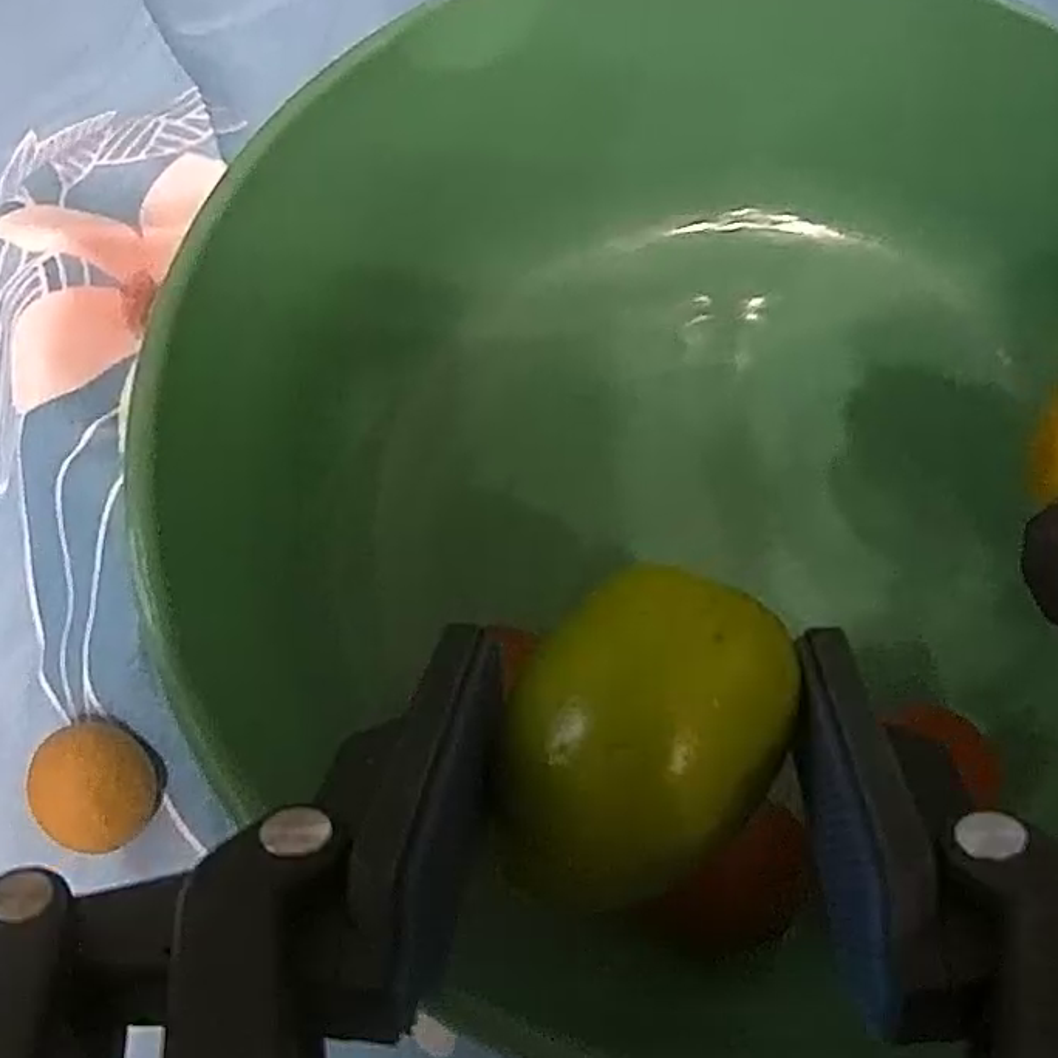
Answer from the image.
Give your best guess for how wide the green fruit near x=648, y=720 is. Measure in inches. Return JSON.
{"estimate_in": 1.2}

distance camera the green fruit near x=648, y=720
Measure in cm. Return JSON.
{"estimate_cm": 9.6}

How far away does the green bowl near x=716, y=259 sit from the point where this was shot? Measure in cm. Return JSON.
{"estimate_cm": 21.8}

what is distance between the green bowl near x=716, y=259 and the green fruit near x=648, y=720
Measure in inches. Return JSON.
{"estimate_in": 5.5}

